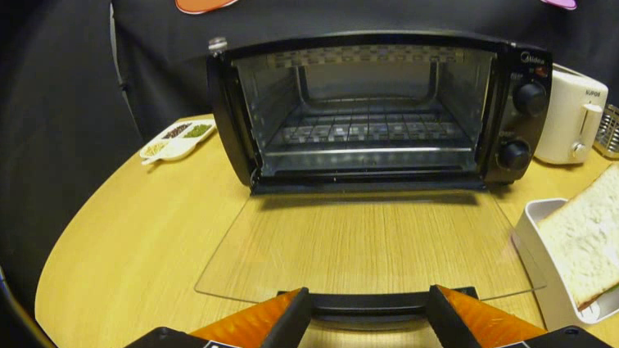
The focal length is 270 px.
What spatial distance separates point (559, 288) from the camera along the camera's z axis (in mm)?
98

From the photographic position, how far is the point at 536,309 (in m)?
0.120

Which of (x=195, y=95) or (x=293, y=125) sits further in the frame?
(x=195, y=95)

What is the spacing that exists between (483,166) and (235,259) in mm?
274

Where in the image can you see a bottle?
[217, 45]

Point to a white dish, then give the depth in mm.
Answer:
[545, 276], 118 mm

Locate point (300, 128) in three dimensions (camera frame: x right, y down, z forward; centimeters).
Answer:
(-1.3, -6.8, 34.2)

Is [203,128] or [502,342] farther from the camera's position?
[203,128]

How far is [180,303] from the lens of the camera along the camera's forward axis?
203 mm

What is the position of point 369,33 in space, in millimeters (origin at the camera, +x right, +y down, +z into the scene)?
(40, -128, 176)

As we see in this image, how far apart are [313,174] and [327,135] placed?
0.271ft

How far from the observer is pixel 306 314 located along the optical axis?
0.134 metres

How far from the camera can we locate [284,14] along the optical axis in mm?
502

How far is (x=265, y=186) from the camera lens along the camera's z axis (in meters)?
0.289

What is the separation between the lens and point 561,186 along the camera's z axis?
0.708 ft

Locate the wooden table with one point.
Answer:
(124, 251)

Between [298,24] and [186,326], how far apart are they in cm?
63.2

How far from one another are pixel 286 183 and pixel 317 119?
0.156m

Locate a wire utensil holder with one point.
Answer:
(614, 133)

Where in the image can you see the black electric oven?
[377, 116]

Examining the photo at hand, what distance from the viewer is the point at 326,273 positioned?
208 millimetres

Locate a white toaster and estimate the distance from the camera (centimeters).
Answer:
(570, 116), 19.5 centimeters

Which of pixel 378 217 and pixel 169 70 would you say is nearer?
pixel 378 217
